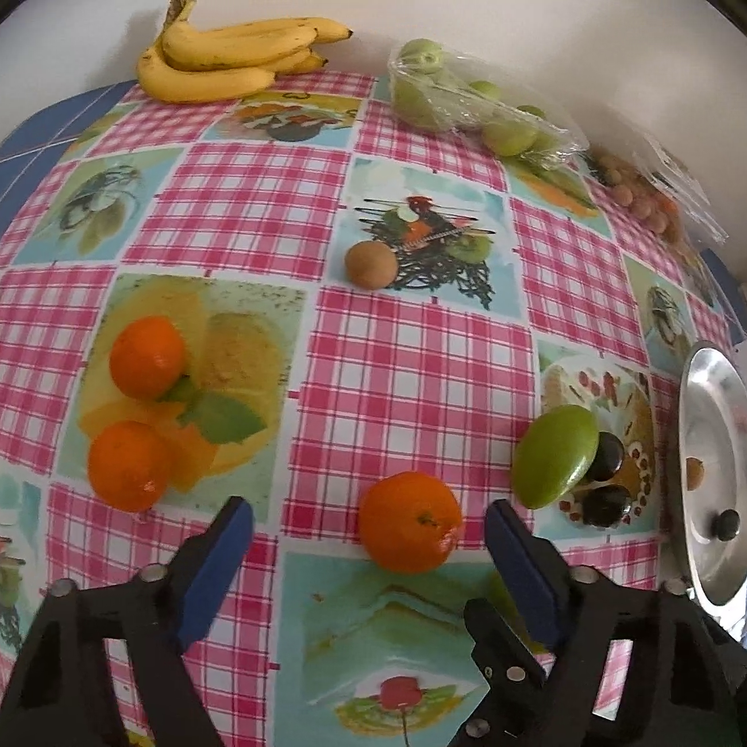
### Tap the brown fruit located at 370,263 on its left side, camera view. Does the brown fruit located at 370,263 end up farther or closer, relative to the green mango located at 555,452?
Closer.

### Which way does the orange located at 408,515 slide in the picture if it's pulled away from the green mango, right or left?
Left.

### Sorting by position in the frame with the highest in the image listed first, which of the green mango or the brown fruit located at 370,263 comes first?
The brown fruit.

